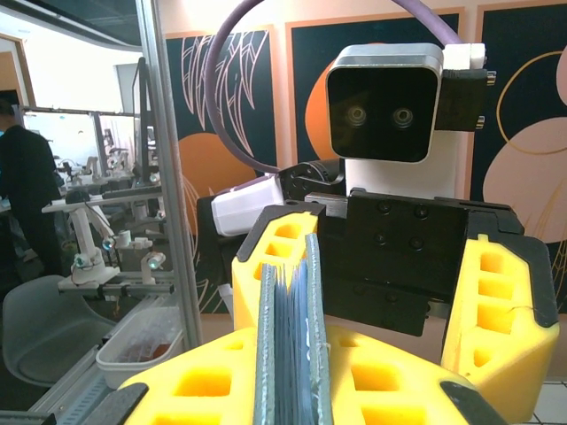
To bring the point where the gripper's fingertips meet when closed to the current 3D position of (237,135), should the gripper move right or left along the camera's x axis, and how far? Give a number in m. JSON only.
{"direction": "left", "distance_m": 0.096}

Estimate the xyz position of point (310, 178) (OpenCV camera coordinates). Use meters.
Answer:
(0.023, -0.031, 0.290)

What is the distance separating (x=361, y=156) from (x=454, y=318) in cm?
7.6

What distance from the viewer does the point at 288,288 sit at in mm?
97

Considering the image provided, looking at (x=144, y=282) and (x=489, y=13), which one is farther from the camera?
(x=144, y=282)

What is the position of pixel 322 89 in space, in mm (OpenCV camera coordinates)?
(78, -247, 683)

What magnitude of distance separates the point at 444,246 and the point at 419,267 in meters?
0.016

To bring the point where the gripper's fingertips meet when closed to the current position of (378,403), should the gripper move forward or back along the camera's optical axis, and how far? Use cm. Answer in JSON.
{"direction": "back", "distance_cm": 3.6}

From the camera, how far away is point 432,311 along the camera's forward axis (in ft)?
0.561

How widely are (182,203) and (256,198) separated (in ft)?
1.354

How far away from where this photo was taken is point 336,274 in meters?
0.185

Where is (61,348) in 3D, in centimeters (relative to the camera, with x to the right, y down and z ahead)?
(-81.5, 48.6, 127.3)

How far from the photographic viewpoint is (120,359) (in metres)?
0.763

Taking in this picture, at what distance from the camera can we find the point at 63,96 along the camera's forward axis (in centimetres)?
340.5

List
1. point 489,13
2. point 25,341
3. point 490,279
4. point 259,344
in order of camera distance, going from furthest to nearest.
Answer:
1. point 25,341
2. point 489,13
3. point 490,279
4. point 259,344

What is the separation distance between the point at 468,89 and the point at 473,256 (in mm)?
61

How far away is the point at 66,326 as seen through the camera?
1303 millimetres

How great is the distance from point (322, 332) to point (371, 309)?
4.58 inches

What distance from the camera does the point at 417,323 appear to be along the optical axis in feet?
0.566

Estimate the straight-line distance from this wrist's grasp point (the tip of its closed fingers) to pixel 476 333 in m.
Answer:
0.056

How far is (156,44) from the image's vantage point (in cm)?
65.6

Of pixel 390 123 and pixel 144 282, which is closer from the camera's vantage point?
pixel 390 123

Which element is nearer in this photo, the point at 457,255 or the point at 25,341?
the point at 457,255

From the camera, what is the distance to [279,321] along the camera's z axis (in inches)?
3.32

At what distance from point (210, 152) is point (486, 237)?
2.182 ft

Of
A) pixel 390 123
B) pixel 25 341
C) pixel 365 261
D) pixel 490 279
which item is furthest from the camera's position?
pixel 25 341

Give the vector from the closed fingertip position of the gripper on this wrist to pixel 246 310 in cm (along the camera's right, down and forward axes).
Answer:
(-1.5, -0.2, 2.8)
